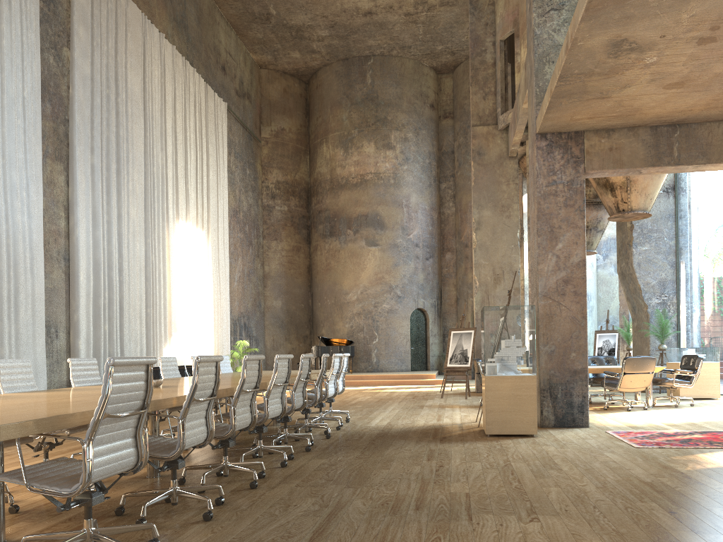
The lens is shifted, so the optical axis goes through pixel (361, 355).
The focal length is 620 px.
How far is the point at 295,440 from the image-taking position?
23.9ft

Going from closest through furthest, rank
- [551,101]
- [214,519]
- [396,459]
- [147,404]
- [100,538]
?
1. [100,538]
2. [147,404]
3. [214,519]
4. [396,459]
5. [551,101]

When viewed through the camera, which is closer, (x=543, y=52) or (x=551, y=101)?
(x=551, y=101)

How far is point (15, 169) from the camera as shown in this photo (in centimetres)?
965

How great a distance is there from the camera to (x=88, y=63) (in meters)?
11.6

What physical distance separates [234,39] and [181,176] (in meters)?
7.24

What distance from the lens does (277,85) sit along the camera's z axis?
75.6 ft

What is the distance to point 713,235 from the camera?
30.3 m

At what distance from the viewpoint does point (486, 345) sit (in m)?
52.9

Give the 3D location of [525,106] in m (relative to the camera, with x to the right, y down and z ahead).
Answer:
(3.15, -4.76, 11.90)

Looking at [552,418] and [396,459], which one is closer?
[396,459]

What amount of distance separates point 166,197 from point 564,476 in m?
12.6

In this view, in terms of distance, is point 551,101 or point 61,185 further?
point 61,185

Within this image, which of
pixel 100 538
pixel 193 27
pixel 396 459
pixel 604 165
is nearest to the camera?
pixel 100 538

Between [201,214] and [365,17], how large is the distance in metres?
8.51

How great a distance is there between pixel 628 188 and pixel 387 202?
1107 centimetres

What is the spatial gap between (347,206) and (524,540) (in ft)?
65.5

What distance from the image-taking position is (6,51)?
375 inches

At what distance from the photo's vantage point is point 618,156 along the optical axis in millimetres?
7968

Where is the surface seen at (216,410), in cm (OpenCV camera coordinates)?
(-200, 77, 855)

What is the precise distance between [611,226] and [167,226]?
1590 centimetres

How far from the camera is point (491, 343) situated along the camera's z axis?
54399 mm

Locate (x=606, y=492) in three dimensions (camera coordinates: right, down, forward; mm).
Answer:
(1733, 976, 4382)
